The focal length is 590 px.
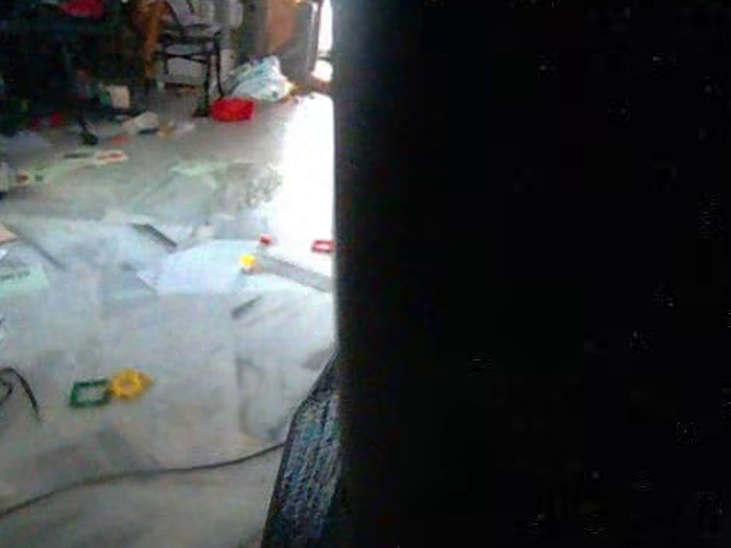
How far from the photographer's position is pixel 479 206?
5.0 centimetres

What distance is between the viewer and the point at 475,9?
46 mm

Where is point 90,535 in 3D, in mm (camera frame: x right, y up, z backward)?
(-418, -399, -937)

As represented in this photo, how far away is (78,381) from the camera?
1218mm

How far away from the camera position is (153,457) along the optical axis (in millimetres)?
1069

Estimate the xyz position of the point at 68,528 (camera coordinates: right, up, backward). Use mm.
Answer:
(-455, -391, -947)

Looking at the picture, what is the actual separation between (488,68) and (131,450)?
1.162 m

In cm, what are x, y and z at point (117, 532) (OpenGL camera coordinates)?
(-38.1, -39.9, -94.4)

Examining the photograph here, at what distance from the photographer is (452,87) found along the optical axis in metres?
0.048

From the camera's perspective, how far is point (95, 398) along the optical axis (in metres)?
1.183

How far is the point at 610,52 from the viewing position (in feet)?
0.151

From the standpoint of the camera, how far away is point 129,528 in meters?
0.952

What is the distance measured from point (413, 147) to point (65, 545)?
107.0 centimetres

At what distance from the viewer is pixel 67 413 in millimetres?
1144
